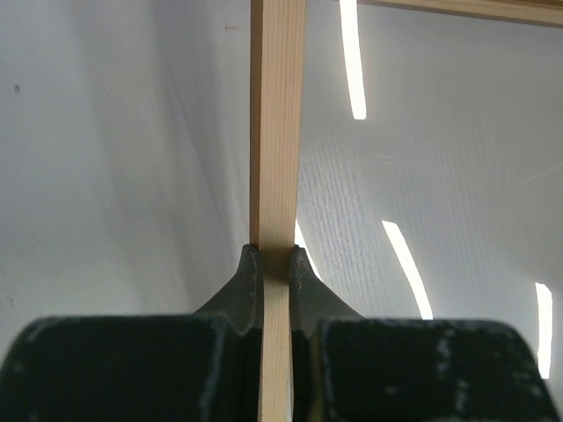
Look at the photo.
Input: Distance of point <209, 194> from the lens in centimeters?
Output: ~19 centimetres
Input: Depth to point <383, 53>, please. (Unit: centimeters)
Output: ~20 centimetres
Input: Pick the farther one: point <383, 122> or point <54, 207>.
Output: Point <383, 122>
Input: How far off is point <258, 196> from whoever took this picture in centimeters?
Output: ~11 centimetres
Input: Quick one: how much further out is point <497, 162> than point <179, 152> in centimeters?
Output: ~6 centimetres
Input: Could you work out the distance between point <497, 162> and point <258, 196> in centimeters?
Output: ~20 centimetres
